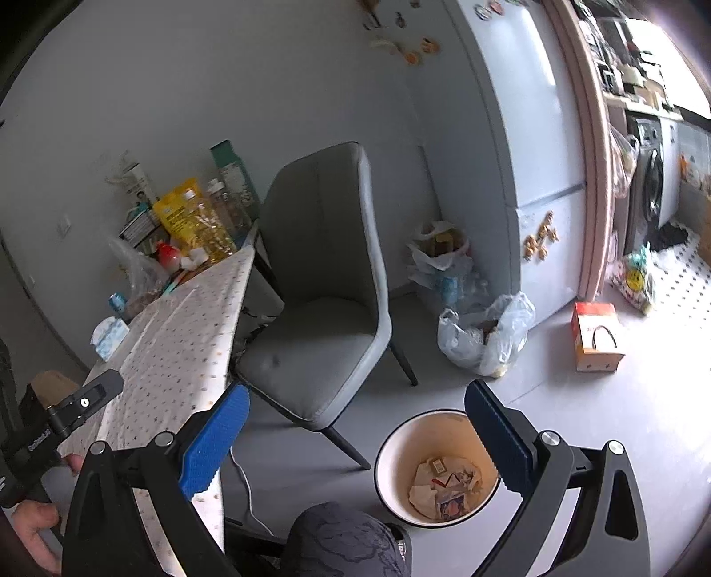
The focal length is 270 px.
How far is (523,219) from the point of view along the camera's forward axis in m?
0.689

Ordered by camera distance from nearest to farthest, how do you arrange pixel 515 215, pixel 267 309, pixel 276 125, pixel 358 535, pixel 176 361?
pixel 358 535
pixel 176 361
pixel 515 215
pixel 276 125
pixel 267 309

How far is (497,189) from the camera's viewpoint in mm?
712

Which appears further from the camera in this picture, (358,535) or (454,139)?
(454,139)

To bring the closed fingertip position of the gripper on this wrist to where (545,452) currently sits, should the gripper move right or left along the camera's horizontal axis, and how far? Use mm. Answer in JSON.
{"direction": "right", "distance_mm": 55}

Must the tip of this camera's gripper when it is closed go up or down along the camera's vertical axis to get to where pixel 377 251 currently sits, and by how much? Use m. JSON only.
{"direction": "up", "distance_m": 0.156}

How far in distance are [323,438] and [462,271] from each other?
2.760 feet

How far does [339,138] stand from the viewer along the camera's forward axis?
955mm

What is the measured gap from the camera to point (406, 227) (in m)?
1.220

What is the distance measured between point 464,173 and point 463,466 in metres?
0.927

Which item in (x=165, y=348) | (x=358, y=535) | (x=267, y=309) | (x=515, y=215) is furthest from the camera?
(x=267, y=309)

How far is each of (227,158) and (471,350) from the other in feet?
3.789

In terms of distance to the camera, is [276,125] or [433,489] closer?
[433,489]

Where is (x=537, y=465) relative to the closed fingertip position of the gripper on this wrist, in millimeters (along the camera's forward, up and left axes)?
(-73, -11, -52)

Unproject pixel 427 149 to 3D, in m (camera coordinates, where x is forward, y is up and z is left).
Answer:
(0.986, 0.647, -0.300)

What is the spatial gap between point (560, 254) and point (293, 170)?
3.277 feet

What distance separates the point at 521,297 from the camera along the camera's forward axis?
2.389ft

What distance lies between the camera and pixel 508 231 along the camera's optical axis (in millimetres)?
769

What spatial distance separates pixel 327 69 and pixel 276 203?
618mm

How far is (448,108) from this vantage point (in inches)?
26.86

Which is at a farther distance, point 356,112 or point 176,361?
point 356,112

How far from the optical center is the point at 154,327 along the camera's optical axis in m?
0.556

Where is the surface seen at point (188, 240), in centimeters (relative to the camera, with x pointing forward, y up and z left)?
(84.2, 23.1, 60.7)

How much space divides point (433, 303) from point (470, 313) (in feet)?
0.715

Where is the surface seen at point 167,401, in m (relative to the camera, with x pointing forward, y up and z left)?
(0.311, -0.141, 0.274)

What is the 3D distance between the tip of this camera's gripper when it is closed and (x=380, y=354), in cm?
59.2

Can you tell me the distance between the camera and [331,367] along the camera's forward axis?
2.203ft
